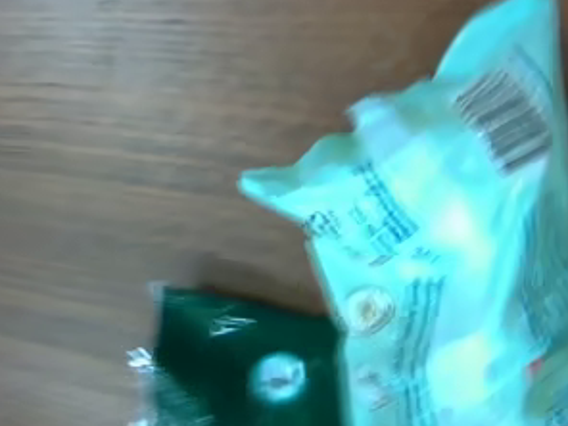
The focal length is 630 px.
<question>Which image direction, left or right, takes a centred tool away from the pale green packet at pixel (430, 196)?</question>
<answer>Left</answer>
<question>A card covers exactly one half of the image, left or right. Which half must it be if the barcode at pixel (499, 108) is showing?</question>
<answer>Left</answer>
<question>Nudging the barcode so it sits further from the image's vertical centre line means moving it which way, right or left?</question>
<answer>Right</answer>
